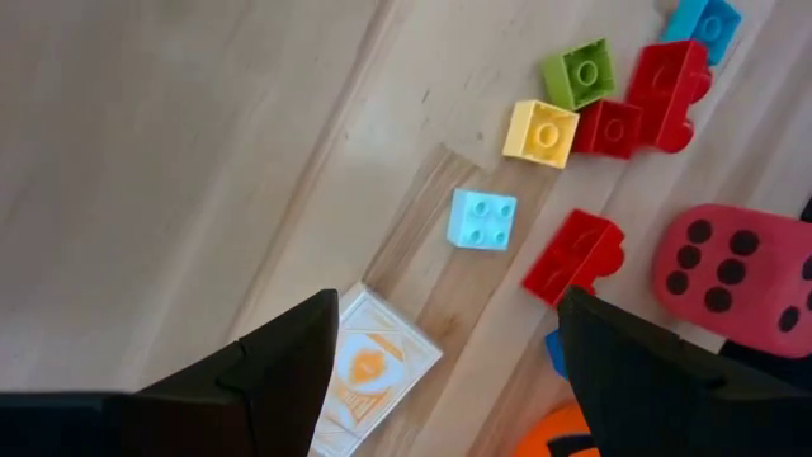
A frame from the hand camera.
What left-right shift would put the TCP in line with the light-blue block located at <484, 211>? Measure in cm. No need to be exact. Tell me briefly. From here, 3 cm right.
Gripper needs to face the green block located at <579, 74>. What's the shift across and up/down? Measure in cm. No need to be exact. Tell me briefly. 8 cm right and 6 cm up in the gripper frame.
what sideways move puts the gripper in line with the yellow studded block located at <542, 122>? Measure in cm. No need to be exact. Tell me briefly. Around 6 cm right.
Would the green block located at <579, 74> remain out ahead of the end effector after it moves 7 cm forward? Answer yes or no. yes
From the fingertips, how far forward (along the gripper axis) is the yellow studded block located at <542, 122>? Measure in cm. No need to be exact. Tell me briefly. Something like 14 cm.
